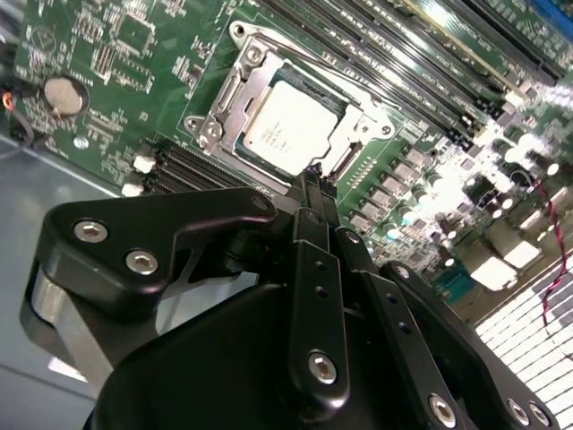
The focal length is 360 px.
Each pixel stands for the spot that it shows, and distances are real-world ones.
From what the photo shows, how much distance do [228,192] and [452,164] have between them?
0.155 meters

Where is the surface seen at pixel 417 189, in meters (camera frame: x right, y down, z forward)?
(0.081, -0.015, 0.217)

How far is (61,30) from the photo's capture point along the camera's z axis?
0.590 ft

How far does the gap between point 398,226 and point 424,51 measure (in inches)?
4.09

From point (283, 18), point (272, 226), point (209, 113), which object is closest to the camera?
point (272, 226)

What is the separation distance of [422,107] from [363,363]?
0.153 metres

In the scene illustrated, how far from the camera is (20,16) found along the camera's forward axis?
0.595ft

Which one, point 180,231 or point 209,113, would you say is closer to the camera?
point 180,231

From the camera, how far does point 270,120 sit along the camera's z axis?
0.191 m

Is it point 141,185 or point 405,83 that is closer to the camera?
point 405,83

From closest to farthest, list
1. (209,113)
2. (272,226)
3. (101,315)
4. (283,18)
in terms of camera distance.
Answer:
(101,315), (272,226), (283,18), (209,113)

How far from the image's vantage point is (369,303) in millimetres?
92

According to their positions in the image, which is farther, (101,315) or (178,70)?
(178,70)

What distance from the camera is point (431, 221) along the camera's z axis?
0.228 meters

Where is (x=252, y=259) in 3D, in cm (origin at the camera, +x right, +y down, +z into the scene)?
(-1.0, 1.4, 11.0)

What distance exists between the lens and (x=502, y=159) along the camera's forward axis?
205 millimetres

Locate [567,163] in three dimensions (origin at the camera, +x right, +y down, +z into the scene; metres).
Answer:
(0.163, -0.029, 0.203)

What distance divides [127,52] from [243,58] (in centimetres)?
6.2

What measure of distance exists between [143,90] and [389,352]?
183 mm

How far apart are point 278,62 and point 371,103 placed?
0.054 metres

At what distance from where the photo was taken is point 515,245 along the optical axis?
0.670ft

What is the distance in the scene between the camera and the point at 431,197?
21.1cm

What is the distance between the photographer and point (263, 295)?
85 mm
